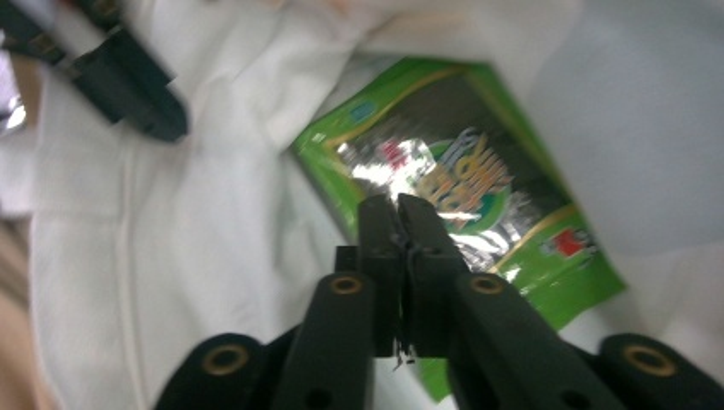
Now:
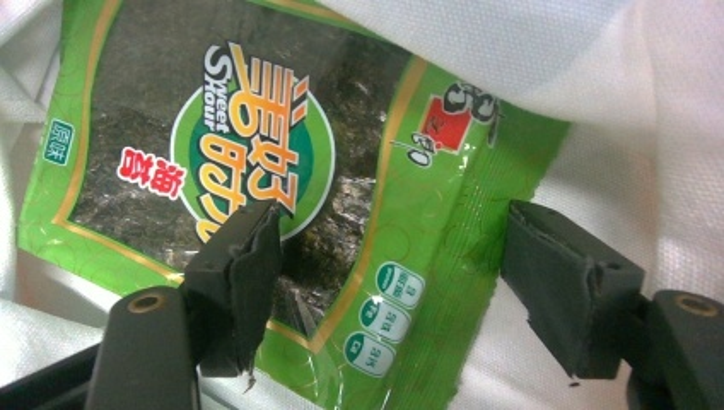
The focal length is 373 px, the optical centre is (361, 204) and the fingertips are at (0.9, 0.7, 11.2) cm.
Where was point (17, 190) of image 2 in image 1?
[320, 110]
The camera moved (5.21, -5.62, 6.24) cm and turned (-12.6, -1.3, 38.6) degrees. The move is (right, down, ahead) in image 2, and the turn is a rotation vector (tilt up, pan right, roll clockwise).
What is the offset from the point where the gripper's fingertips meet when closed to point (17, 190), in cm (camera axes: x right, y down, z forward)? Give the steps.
Match in image 1: (320, 110)
Lens distortion: small
Without the rotation = (320, 110) rotated by (12.6, 1.3, -38.6) degrees = (245, 72)
Parallax in x = 245 - 17 = 228 px
Pixels from centre = 245 - 361 = -116 px
Depth = (focal length * move right - pixels from centre * move ahead) / parallax = (373 * 5.21 - (-116) * 6.24) / 228 = (1943.33 - (-723.84)) / 228 = 2667.17 / 228 = 11.7 cm
Right of the camera = (x - centre x) * depth / focal length = (17 - 361) * 11.7 / 373 = -10.8 cm
Down from the camera = (y - centre y) * depth / focal length = (190 - 204) * 11.7 / 373 = -0.4 cm
From the fingertips = (right, down, depth) - fingertips = (-10.8, -0.4, 11.7) - (0.9, 0.7, 11.2) = (-11.7, -1.1, 0.5) cm
Would the fingertips close on that exact spot? no
